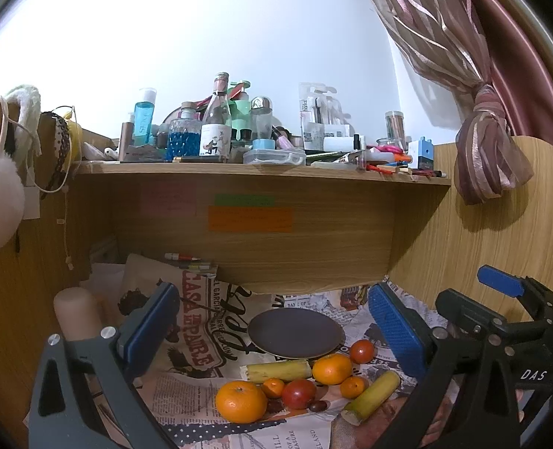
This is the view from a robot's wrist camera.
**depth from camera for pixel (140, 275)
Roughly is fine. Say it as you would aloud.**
Thirty-eight centimetres

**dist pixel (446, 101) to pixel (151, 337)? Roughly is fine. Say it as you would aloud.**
Sixty-nine centimetres

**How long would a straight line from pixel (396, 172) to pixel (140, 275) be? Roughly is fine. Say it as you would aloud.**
Fifty-two centimetres

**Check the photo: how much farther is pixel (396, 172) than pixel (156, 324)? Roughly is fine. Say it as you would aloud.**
Twenty-nine centimetres

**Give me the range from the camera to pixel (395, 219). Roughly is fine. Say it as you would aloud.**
Sixty-one centimetres

